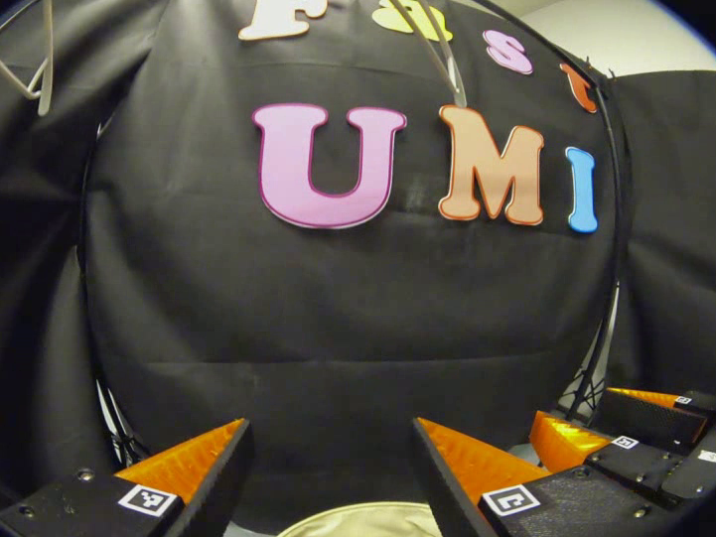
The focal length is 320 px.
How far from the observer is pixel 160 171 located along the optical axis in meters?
0.47

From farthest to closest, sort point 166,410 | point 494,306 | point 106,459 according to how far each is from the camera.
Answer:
point 494,306 > point 166,410 > point 106,459

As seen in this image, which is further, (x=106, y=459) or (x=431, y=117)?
(x=431, y=117)

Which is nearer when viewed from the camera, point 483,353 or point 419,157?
point 419,157

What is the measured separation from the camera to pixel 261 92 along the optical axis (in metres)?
0.52

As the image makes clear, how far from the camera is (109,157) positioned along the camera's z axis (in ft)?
1.40

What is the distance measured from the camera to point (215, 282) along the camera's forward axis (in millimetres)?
523

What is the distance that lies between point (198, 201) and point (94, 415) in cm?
49.7

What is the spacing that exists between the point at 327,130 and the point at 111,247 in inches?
18.72

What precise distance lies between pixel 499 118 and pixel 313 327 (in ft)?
2.25

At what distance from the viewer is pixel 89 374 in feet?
1.28

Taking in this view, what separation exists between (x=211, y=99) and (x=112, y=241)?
14.30 inches

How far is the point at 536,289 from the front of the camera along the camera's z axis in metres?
0.71

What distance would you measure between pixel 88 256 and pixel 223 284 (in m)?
0.28

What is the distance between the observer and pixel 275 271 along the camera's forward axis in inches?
21.72

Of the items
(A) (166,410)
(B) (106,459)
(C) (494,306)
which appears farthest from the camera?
(C) (494,306)

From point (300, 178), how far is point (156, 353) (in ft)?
1.53

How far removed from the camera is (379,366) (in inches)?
24.92

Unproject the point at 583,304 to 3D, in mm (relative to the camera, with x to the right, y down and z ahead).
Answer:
(654, 105, 744)

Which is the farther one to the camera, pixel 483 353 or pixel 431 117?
pixel 483 353

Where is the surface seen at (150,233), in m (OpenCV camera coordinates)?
(-0.367, -0.076, 0.476)

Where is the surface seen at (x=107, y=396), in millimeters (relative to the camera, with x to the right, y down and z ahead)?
(-516, 298, 454)

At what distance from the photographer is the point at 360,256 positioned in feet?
1.94
